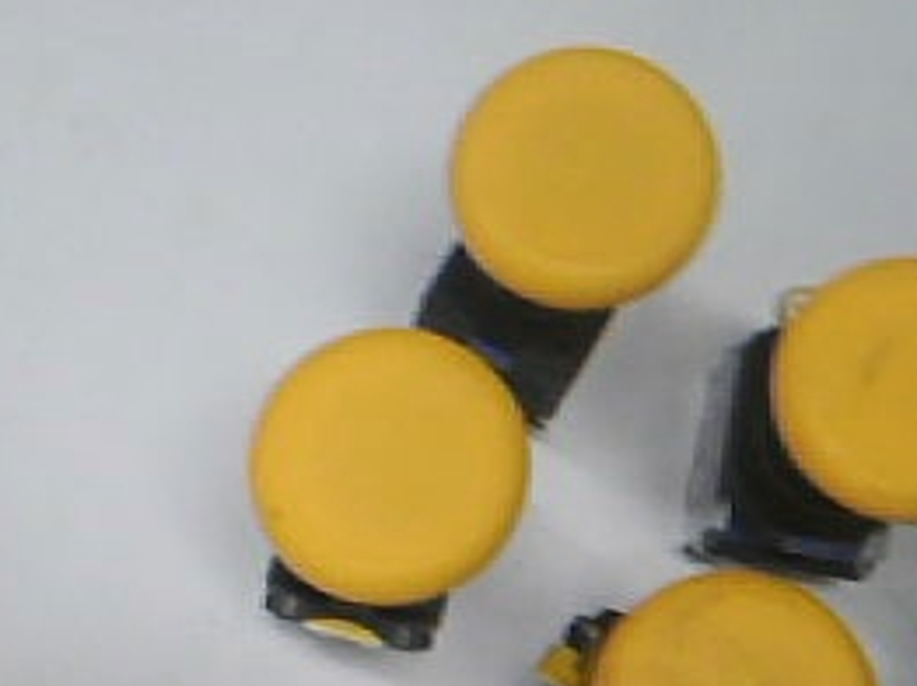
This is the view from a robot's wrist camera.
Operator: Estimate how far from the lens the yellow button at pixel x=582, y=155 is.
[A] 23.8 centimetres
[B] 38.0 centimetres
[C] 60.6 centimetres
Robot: [A] 23.8 centimetres
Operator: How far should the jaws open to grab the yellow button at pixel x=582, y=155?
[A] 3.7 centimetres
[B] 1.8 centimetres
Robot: [A] 3.7 centimetres
